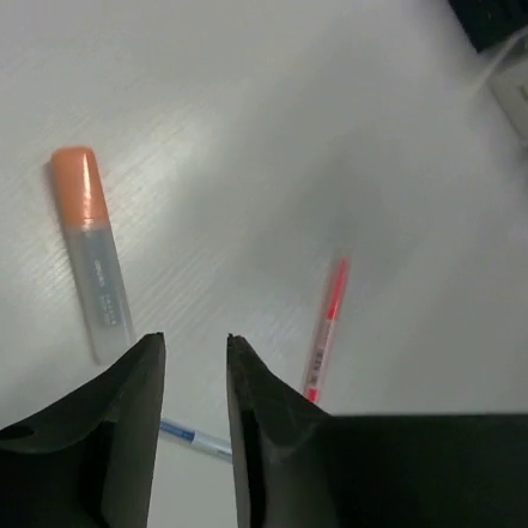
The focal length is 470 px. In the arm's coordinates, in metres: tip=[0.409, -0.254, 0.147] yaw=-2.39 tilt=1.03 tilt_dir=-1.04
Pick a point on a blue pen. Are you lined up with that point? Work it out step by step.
Blue pen: at (201, 442)
Where the gripper would land if lowered vertically: (123, 345)
Gap right in the picture ≈ 0.049 m
Gap up in the picture ≈ -0.060 m
Picture right, in the arm's axes = (cos(yaw), sin(yaw)) = (cos(-2.39), sin(-2.39)) = (-0.731, -0.683)
Picture up, in the arm's axes = (-sin(yaw), cos(yaw)) = (0.683, -0.731)
Move = gap right * picture right + gap up * picture up = 0.049 * (-0.731, -0.683) + (-0.060) * (0.683, -0.731) = (-0.077, 0.010) m
Goal = tip + move = (0.409, -0.254) + (-0.077, 0.010) = (0.332, -0.244) m
Distance to move = sqrt((-0.077)^2 + 0.010^2) = 0.078 m
Lined up (within 0.02 m)? 0.078 >= 0.02, so no
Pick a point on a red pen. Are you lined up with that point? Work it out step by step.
Red pen: at (337, 286)
Where the gripper would land if lowered vertically: (123, 345)
Gap right in the picture ≈ 0.151 m
Gap up in the picture ≈ 0.040 m
Picture right, in the arm's axes = (cos(yaw), sin(yaw)) = (cos(-2.39), sin(-2.39)) = (-0.731, -0.683)
Picture up, in the arm's axes = (-sin(yaw), cos(yaw)) = (0.683, -0.731)
Move = gap right * picture right + gap up * picture up = 0.151 * (-0.731, -0.683) + 0.040 * (0.683, -0.731) = (-0.083, -0.132) m
Goal = tip + move = (0.409, -0.254) + (-0.083, -0.132) = (0.326, -0.386) m
Distance to move = sqrt((-0.083)^2 + (-0.132)^2) = 0.156 m
Lined up (within 0.02 m)? 0.156 >= 0.02, so no
